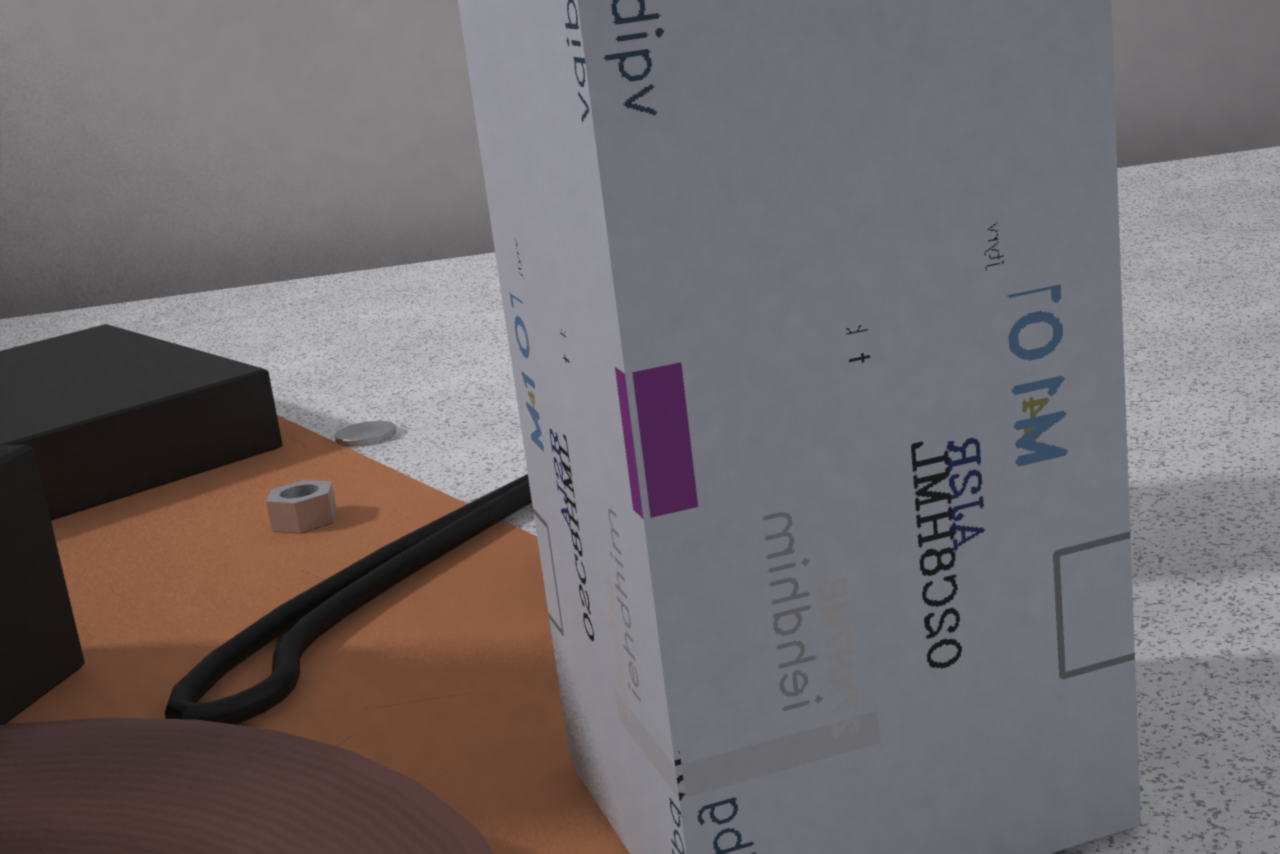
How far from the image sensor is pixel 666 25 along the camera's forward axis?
0.664ft

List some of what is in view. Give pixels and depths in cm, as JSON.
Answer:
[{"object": "coin", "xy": [365, 433], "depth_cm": 50.6}]

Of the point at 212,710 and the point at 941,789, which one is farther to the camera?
the point at 212,710

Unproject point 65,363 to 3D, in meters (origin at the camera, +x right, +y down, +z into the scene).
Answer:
(-0.185, -0.020, 0.541)

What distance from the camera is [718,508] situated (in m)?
0.221

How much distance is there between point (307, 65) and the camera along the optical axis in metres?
0.778

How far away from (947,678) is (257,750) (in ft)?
0.381

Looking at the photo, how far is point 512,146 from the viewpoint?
244 millimetres

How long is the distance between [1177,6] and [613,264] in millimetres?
676

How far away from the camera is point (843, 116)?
21.3cm

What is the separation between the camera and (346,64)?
780mm

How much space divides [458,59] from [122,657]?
0.471m

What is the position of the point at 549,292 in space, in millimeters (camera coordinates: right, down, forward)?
(-13, -19, 241)

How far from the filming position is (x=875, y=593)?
0.759 feet

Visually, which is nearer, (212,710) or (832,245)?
(832,245)

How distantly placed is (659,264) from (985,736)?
3.43 inches

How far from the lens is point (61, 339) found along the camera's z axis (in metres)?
0.578

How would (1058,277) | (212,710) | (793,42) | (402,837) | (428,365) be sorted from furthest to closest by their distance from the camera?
(428,365) > (212,710) > (402,837) > (1058,277) > (793,42)
